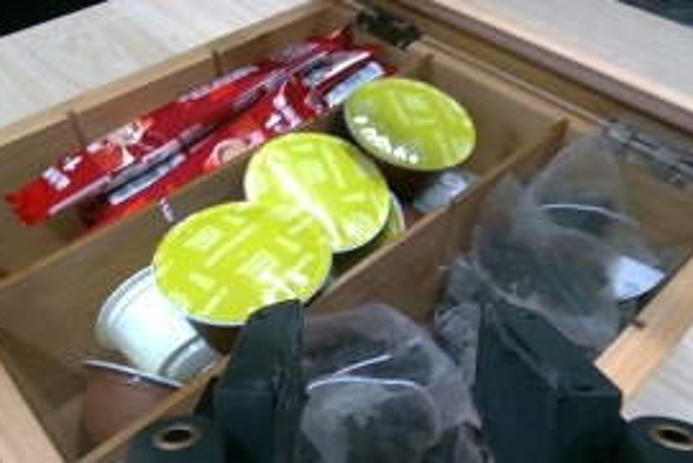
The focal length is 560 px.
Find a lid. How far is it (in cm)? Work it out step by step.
Position in the image: (241, 259)
Opposite edges: (161, 289), (322, 229)
Size in the image = √((322 - 161)² + (289 - 229)²) = 172 px
Real size ≈ 5.2 cm
Depth = focal length · real size / size in the image = 560 · 5.2 / 172 = 16.9 cm
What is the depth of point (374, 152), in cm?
20.5
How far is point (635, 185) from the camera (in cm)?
20.5
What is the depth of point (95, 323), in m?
0.20
